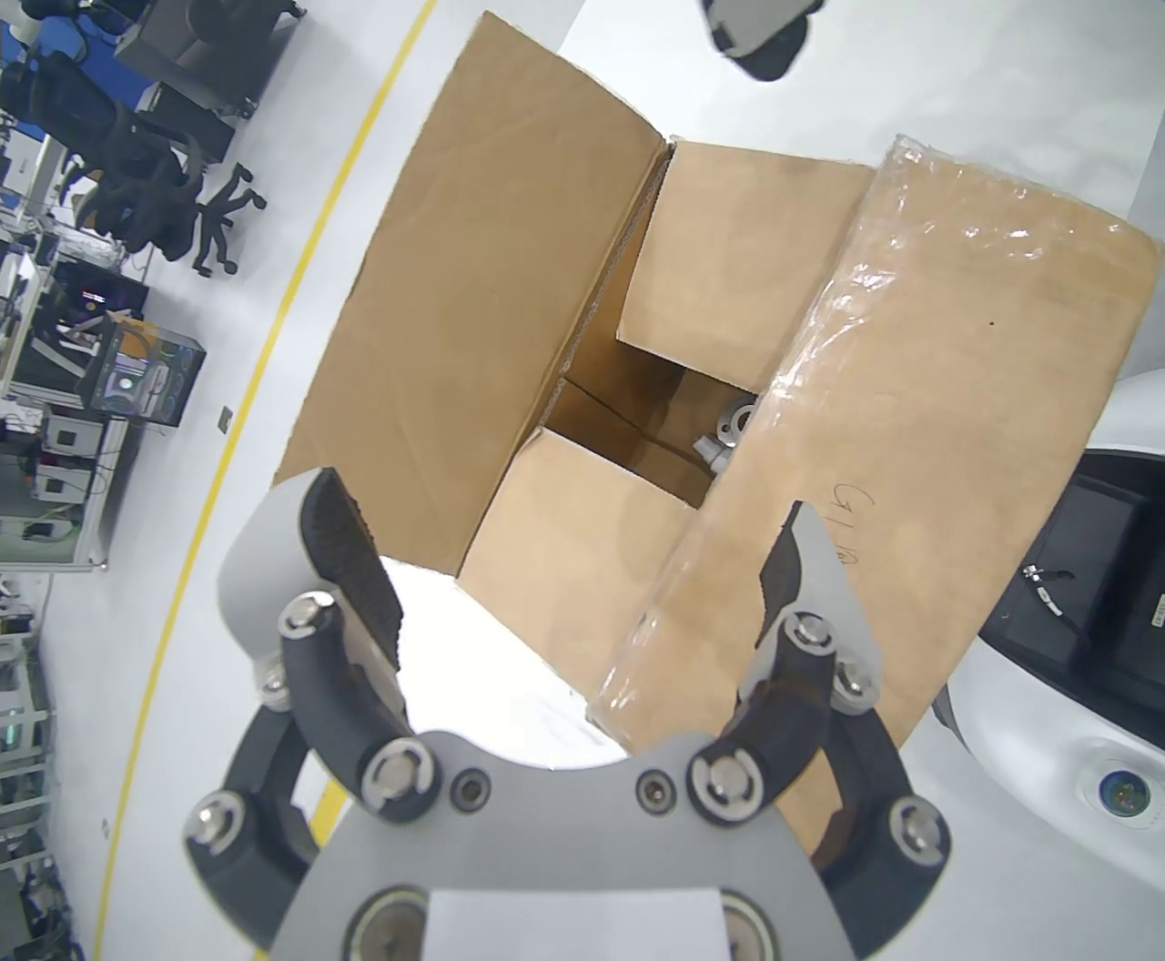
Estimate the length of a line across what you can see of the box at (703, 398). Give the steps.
Physical size ≈ 29.5 cm
Edges: (579, 688), (807, 160)
Size in the image = √((807 − 579)² + (688 − 160)²) = 575 px
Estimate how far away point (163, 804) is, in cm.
198.1
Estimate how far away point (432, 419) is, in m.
0.264
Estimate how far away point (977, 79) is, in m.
0.307
